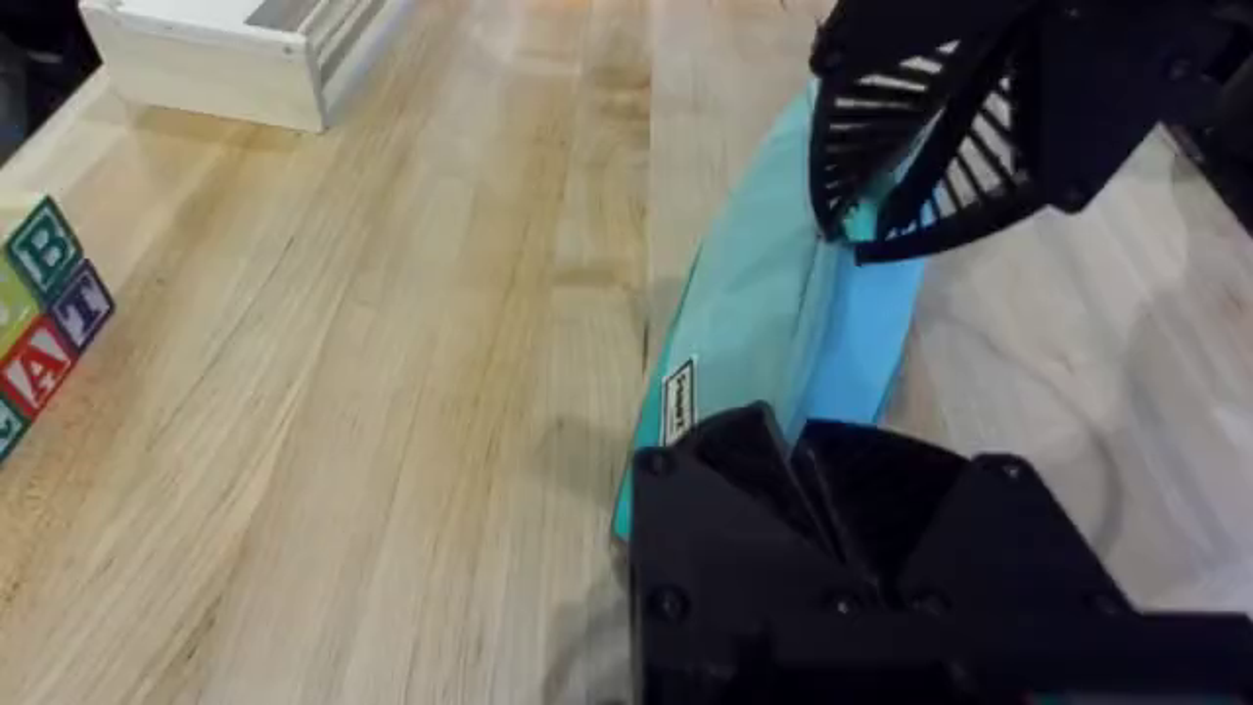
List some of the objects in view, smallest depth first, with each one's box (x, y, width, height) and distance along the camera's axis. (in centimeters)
- wooden alphabet block: [0, 196, 82, 110]; 25.9 cm
- wooden alphabet block: [49, 260, 65, 94]; 28.4 cm
- white wooden box: [80, 0, 331, 131]; 36.4 cm

